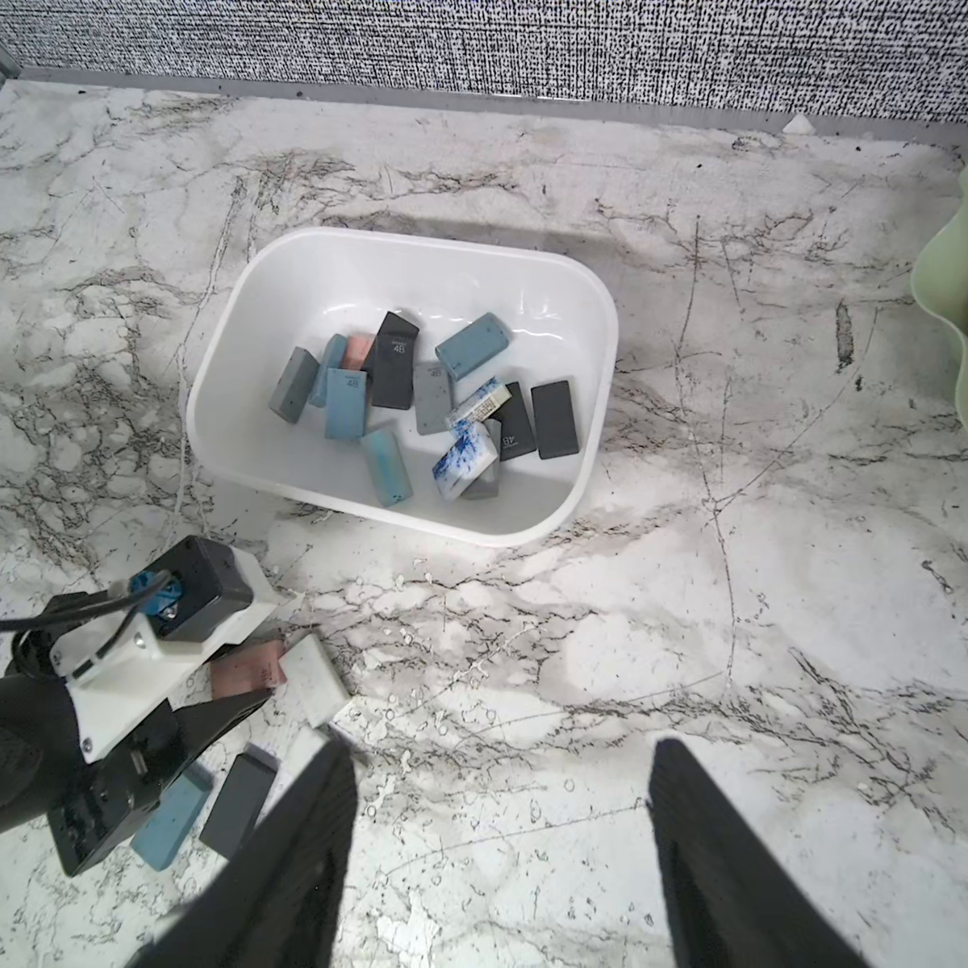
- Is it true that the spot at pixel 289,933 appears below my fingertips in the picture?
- yes
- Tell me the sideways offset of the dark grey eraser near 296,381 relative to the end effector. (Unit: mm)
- 147 mm to the left
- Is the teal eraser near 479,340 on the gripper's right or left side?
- left
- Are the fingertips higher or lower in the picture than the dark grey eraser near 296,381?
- lower
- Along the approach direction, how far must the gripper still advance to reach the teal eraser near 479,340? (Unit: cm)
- 30.2 cm
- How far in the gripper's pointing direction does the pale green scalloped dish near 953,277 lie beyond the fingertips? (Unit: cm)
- 25.1 cm
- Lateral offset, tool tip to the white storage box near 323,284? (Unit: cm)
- 13.3 cm to the left
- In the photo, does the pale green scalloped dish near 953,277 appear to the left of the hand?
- no
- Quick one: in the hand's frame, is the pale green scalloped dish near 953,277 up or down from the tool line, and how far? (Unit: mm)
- 43 mm up
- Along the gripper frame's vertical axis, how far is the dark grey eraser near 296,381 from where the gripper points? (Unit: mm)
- 29 mm down
